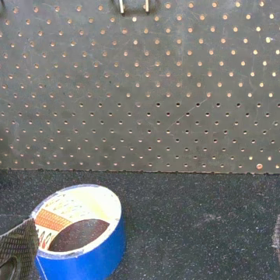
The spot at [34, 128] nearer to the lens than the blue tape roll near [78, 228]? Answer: Nope
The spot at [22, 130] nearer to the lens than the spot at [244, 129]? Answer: Nope
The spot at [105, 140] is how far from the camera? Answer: 14.3in
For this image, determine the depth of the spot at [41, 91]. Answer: 13.6in
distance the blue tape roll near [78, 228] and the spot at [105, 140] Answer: 4.9in
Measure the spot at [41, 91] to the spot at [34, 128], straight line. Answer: 2.3in
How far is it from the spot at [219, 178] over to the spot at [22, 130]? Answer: 11.4in
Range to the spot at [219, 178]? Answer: 13.7in
